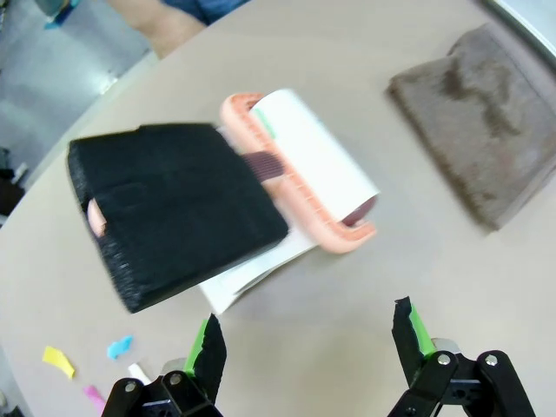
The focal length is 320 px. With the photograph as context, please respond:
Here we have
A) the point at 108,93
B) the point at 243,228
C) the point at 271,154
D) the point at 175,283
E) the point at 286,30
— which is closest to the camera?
the point at 175,283

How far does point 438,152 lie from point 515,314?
15.9cm

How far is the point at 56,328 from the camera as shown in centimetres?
26.8

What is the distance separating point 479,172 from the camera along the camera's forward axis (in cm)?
22.3

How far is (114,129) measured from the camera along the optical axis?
29.8 centimetres

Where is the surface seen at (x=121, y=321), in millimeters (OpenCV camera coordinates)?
(-148, 102, 258)

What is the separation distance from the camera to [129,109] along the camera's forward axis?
0.299 metres

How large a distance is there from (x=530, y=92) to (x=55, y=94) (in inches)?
74.31

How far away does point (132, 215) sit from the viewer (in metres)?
0.115

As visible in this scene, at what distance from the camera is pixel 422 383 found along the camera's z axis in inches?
2.96

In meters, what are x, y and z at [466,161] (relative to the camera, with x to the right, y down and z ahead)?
(0.155, -0.043, 0.227)

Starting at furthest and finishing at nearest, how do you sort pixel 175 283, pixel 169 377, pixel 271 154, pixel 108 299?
1. pixel 108 299
2. pixel 271 154
3. pixel 175 283
4. pixel 169 377

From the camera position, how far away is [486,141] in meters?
0.228

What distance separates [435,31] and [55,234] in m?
0.467

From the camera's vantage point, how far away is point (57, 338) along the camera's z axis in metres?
0.265

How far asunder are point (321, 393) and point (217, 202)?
18.2 cm

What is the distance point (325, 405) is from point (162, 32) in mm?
500

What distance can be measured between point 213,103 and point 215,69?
41 millimetres

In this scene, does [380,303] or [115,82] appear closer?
[380,303]

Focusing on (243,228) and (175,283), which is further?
(243,228)

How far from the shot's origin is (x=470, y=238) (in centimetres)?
22.7

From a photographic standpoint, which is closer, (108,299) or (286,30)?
(108,299)

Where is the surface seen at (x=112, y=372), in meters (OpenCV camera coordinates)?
(-0.163, 0.155, 0.250)
